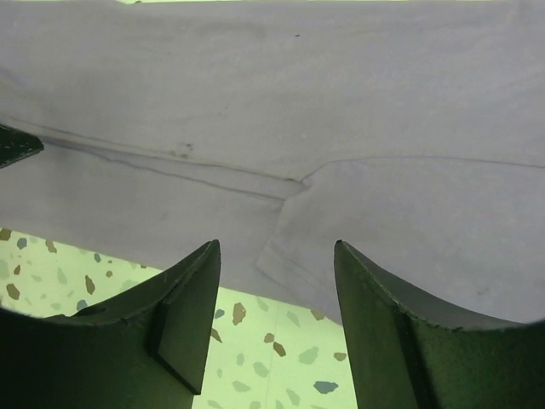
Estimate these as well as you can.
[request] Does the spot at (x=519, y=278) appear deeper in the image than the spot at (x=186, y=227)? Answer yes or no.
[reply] no
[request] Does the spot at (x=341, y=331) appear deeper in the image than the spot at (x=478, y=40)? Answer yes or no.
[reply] yes
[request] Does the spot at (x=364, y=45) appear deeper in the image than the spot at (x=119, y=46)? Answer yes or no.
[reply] no
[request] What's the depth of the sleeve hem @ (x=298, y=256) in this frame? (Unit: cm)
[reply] Close to 27.4 cm.
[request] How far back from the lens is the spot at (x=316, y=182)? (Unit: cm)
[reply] Approximately 26.6 cm.
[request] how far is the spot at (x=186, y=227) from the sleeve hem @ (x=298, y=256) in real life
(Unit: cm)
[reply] 10.5 cm or so.
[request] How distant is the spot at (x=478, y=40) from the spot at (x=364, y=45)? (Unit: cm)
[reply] Somewhere around 7.7 cm.
